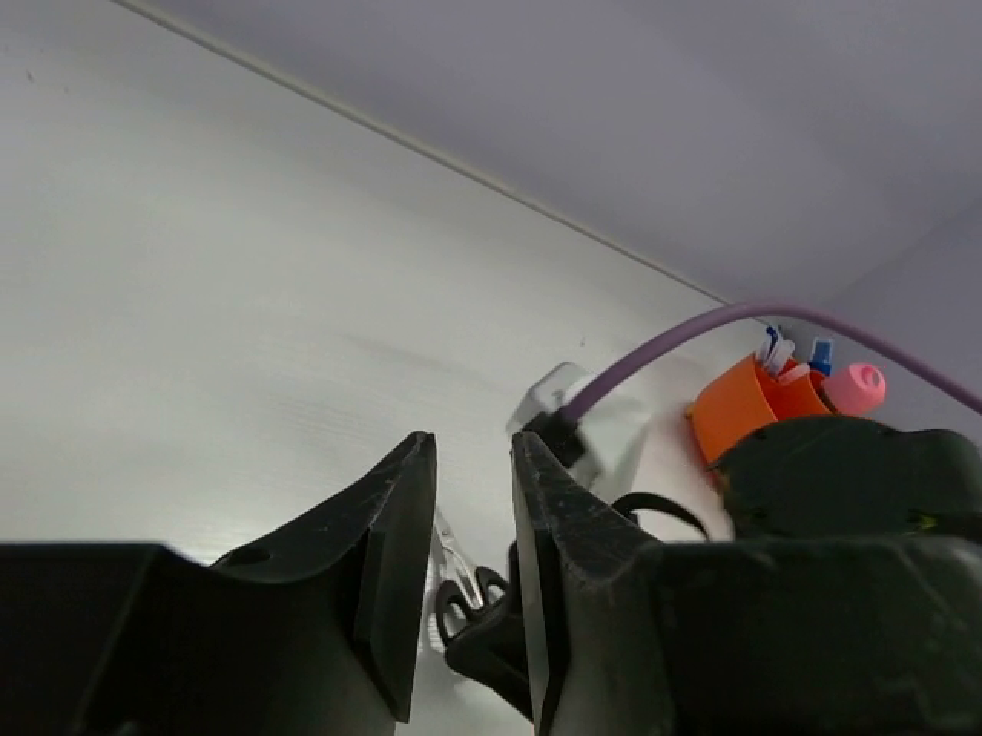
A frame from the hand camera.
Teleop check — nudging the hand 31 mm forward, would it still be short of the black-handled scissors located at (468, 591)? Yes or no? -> yes
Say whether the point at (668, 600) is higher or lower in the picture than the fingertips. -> lower
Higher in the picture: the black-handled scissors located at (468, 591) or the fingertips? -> the fingertips
